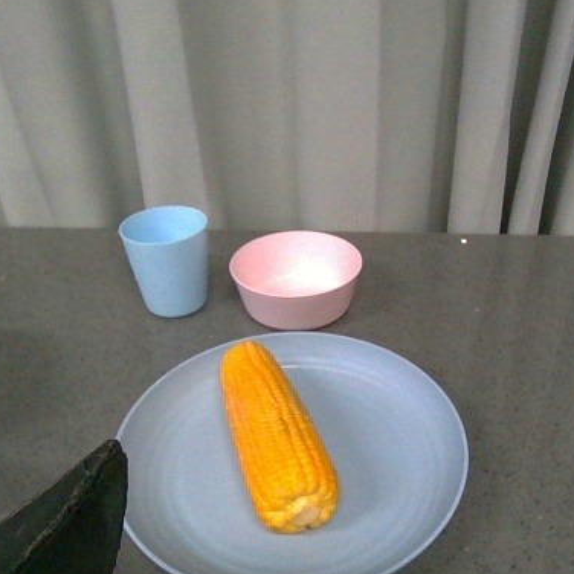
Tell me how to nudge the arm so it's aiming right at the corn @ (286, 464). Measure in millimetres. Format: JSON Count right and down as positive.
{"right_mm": -31, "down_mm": 176}
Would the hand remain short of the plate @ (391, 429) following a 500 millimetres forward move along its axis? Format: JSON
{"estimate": false}
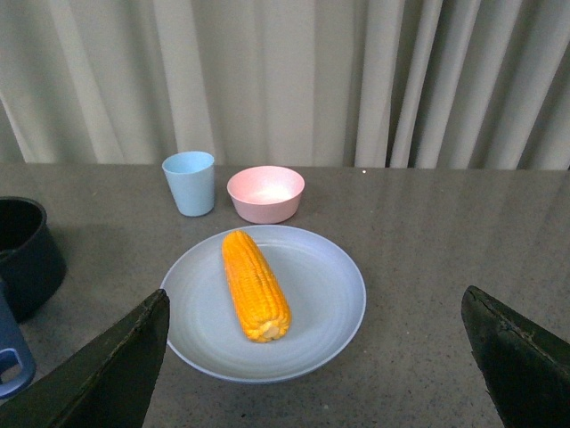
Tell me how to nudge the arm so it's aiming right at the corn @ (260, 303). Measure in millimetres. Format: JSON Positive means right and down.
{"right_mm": -33, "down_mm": 176}
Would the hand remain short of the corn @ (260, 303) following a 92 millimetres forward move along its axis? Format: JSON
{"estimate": true}
